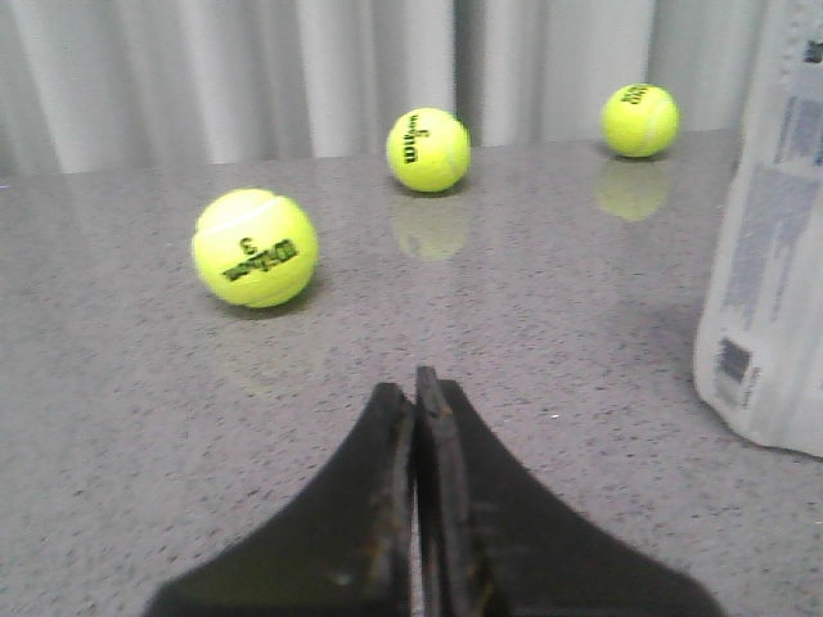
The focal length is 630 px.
**Question:** Width of the tennis ball at (x=255, y=251) please.
**Answer:** roughly 6.5 cm

**Question:** Along the viewing direction, how far away is the tennis ball at (x=255, y=251)?
**Answer:** Roughly 33.0 cm from the viewpoint.

